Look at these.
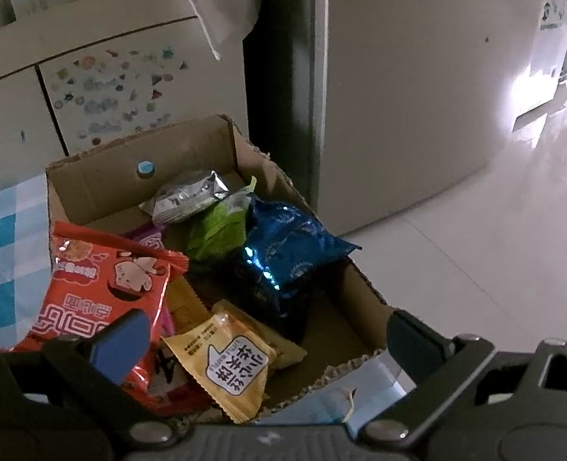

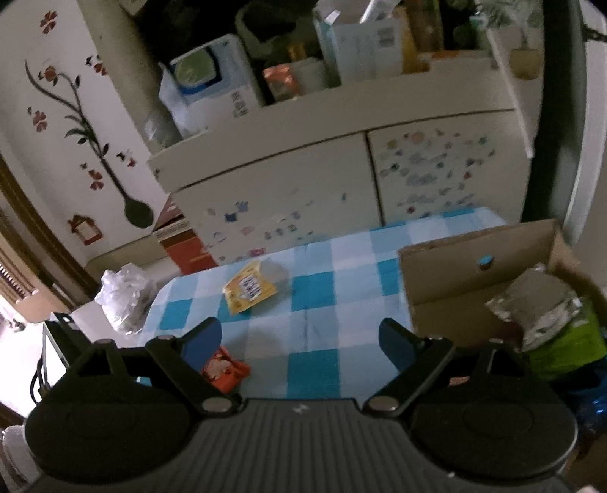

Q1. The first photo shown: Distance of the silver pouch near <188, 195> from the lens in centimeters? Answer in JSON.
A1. {"answer_cm": 31.5}

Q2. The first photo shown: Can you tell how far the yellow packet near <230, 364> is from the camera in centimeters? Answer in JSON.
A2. {"answer_cm": 21.8}

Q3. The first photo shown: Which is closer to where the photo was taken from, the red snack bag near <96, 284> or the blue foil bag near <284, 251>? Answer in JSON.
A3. {"answer": "red snack bag"}

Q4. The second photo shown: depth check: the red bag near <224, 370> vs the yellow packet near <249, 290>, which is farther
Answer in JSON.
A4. {"answer": "yellow packet"}

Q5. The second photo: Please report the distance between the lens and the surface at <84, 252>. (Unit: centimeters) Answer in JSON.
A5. {"answer_cm": 103.9}

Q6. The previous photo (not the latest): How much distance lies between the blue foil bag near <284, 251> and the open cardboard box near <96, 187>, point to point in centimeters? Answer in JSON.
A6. {"answer_cm": 21.2}

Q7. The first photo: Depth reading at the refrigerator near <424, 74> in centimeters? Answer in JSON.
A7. {"answer_cm": 54.9}

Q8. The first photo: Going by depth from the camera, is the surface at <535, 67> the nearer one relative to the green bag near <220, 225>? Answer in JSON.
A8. {"answer": false}

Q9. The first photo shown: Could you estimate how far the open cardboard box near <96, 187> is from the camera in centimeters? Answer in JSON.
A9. {"answer_cm": 35.2}

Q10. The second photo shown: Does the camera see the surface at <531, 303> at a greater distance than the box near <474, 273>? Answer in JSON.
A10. {"answer": false}

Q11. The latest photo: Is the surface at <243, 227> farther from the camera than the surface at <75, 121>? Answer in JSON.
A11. {"answer": false}

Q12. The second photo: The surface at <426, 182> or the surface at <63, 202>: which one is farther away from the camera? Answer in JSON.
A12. {"answer": "surface at <63, 202>"}

